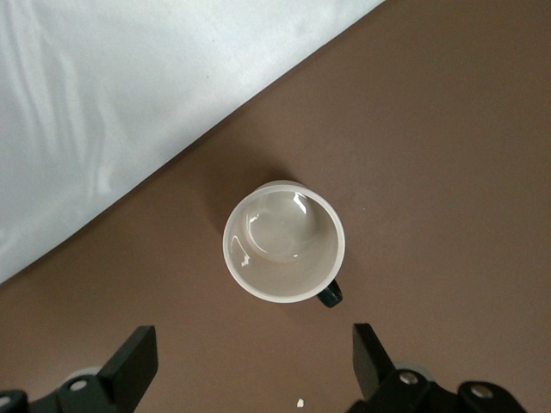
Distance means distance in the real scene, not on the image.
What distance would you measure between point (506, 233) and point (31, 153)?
48.6 centimetres

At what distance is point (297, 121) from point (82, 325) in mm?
318

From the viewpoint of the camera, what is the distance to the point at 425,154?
0.325 metres

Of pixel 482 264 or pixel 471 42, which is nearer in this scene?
pixel 471 42

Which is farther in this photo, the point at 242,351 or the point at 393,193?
the point at 242,351

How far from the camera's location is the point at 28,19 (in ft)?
1.010

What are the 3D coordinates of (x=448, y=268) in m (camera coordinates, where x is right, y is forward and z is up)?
(0.178, 0.345, -0.064)

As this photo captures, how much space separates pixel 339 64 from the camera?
0.313 meters

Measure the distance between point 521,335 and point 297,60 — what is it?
1.217 ft

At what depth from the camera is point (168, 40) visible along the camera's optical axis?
1.015ft

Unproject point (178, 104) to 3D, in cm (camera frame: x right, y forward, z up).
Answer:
(-9.5, 31.9, 9.9)

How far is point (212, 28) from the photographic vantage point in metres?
0.307

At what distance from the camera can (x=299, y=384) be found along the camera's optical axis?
370 millimetres

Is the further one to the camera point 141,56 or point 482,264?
point 482,264

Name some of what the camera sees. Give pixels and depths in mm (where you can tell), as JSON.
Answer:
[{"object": "tiny white crumb", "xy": [300, 403]}, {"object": "mug", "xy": [283, 241], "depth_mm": 339}]

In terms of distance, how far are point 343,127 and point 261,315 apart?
0.212 metres

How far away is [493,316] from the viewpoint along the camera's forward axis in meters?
0.353

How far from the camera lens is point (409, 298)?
35.1 cm
